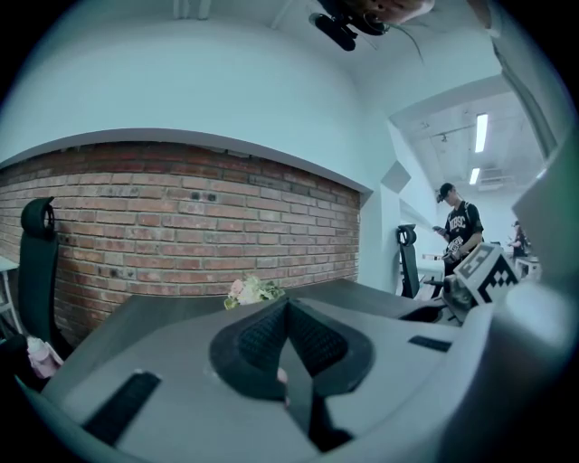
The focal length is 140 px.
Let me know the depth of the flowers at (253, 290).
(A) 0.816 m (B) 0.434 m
B
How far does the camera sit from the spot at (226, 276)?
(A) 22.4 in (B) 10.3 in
A
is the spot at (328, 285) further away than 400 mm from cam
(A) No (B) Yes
B
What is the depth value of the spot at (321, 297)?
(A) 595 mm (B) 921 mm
A
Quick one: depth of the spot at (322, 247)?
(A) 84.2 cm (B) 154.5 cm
A
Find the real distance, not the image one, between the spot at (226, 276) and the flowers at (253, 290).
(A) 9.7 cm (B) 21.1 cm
B
